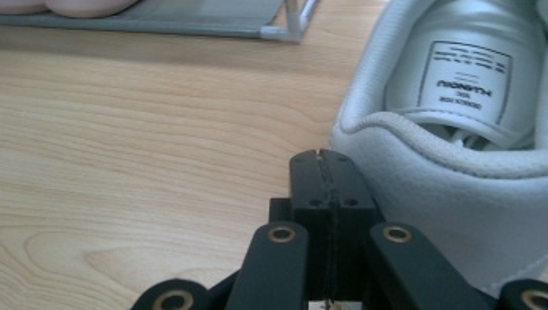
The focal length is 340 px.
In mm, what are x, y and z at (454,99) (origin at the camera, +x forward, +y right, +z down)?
(147, 79, -24)

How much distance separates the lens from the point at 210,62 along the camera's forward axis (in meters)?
0.292

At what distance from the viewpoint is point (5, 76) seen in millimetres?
327

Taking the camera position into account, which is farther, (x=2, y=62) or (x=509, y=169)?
(x=2, y=62)

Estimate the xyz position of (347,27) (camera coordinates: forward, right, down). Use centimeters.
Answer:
(29.7, 6.4, -11.1)

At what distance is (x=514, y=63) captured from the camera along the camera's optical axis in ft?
0.477

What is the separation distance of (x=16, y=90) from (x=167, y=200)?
0.209m

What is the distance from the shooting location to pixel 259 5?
335mm

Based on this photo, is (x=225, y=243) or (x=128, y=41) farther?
(x=128, y=41)

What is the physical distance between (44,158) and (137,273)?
128mm

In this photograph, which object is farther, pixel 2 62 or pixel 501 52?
pixel 2 62

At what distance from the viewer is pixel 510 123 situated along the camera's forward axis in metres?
0.140

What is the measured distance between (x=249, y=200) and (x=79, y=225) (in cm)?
10.2

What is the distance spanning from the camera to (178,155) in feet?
0.754

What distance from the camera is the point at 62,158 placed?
9.67 inches

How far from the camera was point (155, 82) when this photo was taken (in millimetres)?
286

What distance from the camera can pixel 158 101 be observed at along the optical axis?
26.9 centimetres

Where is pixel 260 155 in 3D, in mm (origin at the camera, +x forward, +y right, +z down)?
(219, -8, 0)

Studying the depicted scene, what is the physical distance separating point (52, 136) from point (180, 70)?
0.354 feet

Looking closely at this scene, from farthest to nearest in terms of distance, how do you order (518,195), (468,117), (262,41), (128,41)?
(128,41) > (262,41) > (468,117) > (518,195)

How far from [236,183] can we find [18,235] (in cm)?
13.4

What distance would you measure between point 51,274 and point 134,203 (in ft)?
0.180

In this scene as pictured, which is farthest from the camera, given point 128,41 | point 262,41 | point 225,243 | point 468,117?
point 128,41
